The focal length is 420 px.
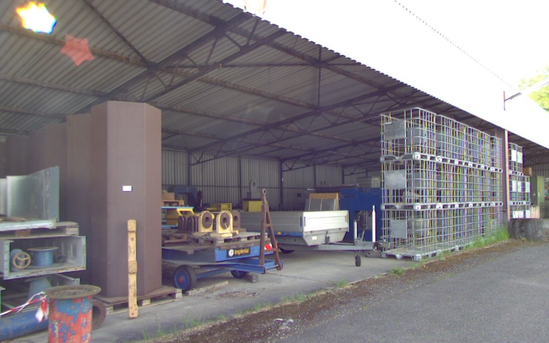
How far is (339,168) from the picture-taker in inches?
1318

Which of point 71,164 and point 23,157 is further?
point 23,157

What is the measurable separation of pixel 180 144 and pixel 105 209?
54.6 feet

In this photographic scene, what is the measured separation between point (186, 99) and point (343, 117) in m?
7.64

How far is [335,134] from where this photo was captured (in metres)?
22.8

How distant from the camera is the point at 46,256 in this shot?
16.2 feet

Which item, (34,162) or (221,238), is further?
(34,162)

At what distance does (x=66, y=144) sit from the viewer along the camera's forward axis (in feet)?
21.1

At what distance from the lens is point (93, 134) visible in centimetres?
580

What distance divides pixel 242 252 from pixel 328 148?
19355mm

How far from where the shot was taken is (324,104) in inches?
672

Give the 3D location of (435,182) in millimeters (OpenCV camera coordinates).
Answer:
(4451, 303, 11881)

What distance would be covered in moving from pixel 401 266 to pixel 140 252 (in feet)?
18.4

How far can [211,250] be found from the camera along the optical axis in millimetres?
6345

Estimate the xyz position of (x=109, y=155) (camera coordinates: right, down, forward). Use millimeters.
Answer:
(-2185, -201, 5544)

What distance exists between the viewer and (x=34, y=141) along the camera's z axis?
7.69 m

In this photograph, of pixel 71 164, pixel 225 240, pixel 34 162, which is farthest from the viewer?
pixel 34 162

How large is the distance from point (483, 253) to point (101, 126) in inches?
382

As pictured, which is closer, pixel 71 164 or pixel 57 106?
pixel 71 164

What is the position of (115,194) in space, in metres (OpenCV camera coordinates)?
(-2.10, 0.30, 5.52)

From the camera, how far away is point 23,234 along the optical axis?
4807 millimetres

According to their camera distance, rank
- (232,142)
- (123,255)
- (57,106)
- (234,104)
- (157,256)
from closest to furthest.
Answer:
(123,255) < (157,256) < (57,106) < (234,104) < (232,142)

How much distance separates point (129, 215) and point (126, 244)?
370 millimetres
